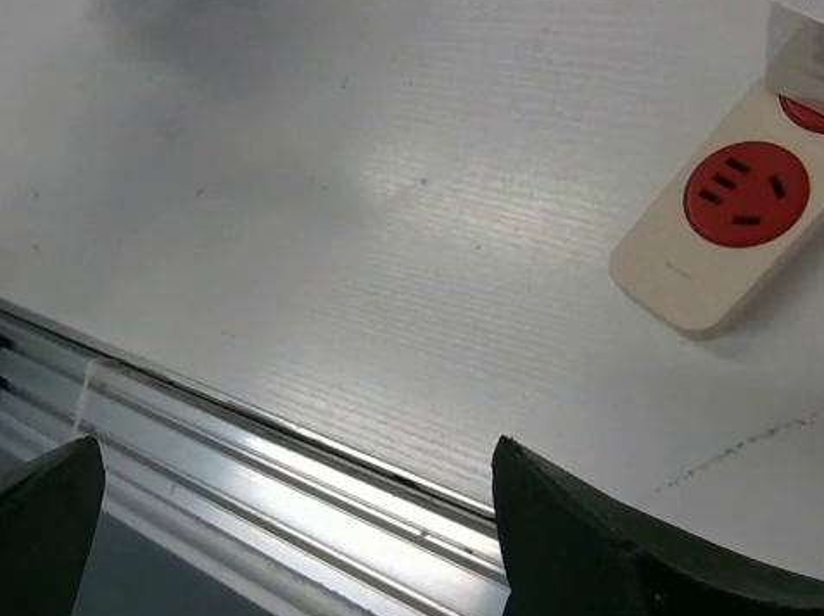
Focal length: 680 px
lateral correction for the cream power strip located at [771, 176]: Right.
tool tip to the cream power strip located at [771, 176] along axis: 4.6 inches.
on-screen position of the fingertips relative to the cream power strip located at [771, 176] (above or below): Below.
